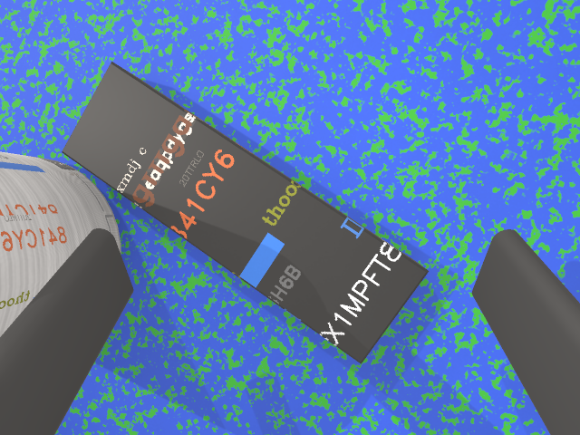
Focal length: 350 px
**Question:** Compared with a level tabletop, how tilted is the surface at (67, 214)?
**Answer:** 90°

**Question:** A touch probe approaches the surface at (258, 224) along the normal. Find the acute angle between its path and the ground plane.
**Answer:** 90°

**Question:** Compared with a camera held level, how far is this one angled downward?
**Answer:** 81°

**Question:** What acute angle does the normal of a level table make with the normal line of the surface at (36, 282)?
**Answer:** 90°

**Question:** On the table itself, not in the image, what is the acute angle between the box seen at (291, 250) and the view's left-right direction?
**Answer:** 33°

